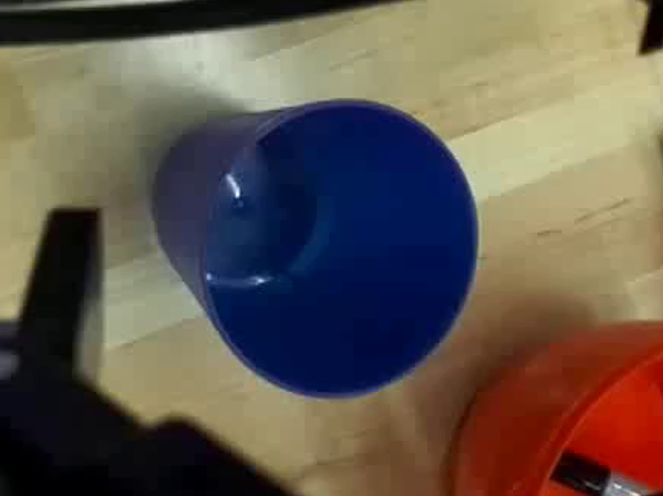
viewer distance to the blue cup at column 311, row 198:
39.9 cm.
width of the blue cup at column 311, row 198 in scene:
8.9 cm.
